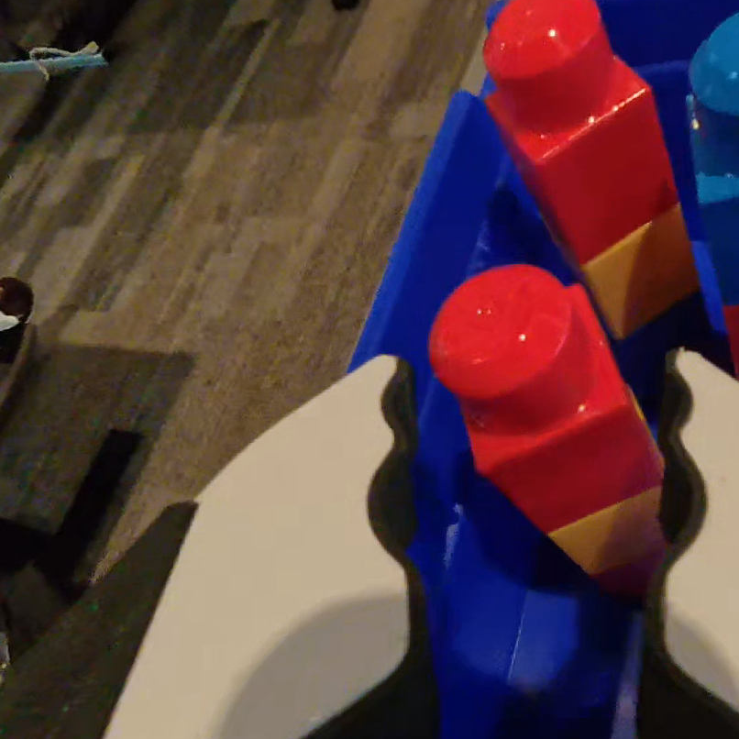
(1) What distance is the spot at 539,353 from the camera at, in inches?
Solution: 4.8
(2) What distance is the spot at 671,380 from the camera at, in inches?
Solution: 4.6
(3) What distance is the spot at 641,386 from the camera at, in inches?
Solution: 9.2
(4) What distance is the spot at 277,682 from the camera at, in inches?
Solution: 2.9
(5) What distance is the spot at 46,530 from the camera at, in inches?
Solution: 66.3
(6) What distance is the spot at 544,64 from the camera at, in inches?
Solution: 6.2
